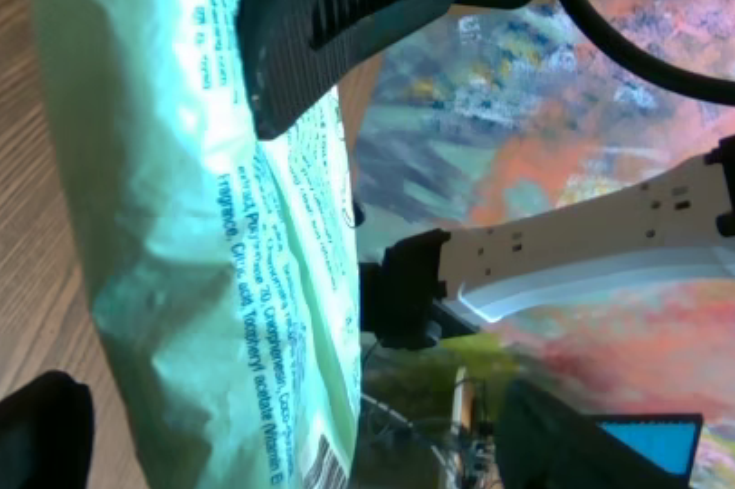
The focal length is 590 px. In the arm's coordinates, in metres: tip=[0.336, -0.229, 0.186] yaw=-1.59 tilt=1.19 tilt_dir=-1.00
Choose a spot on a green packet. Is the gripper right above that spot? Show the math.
Green packet: pixel (212, 210)
Going straight down, the gripper lands at: (283, 404)
Offset right in the image: about -0.034 m
Offset up in the image: about 0.029 m
Image right, in the arm's axes = (cos(yaw), sin(yaw)) = (cos(-1.59), sin(-1.59)) = (-0.019, -1.000)
Image up, in the arm's axes = (-sin(yaw), cos(yaw)) = (1.000, -0.019)
Move = offset right * image right + offset up * image up = -0.034 * (-0.019, -1.000) + 0.029 * (1.000, -0.019) = (0.030, 0.033) m
Goal = tip + move = (0.336, -0.229) + (0.030, 0.033) = (0.366, -0.196) m
Distance to move = sqrt(0.030^2 + 0.033^2) = 0.045 m
Lined up (within 0.02 m)? 0.045 >= 0.02, so no
